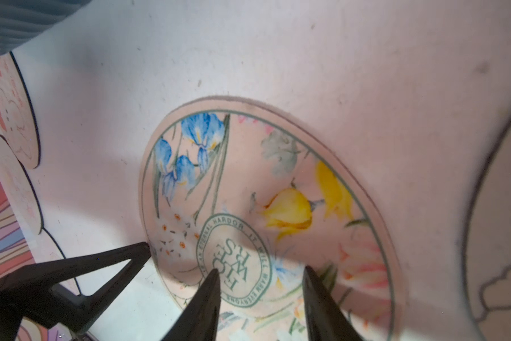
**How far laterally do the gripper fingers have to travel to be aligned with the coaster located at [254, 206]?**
Maybe 0.6 centimetres to the left.

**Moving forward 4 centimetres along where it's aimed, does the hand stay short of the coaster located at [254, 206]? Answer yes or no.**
No.

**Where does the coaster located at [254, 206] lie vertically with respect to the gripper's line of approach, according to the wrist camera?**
You need 2.4 centimetres up.

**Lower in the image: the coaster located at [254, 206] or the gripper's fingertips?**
In the image, the gripper's fingertips appear lower than the coaster located at [254, 206].

